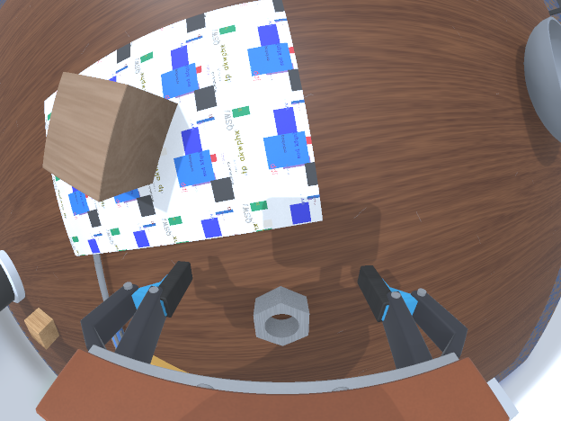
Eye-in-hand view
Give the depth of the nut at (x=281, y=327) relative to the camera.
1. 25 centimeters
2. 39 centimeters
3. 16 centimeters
3
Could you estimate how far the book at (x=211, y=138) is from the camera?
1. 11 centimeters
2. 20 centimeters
1
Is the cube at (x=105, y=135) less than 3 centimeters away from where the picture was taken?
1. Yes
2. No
2
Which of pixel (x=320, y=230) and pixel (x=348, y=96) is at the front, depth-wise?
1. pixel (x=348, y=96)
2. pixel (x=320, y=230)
1
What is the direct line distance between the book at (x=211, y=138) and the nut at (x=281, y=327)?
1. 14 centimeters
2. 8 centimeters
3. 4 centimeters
1
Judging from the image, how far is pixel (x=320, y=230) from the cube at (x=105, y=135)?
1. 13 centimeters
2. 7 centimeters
1
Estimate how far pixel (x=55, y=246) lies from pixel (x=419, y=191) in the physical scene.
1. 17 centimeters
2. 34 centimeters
2
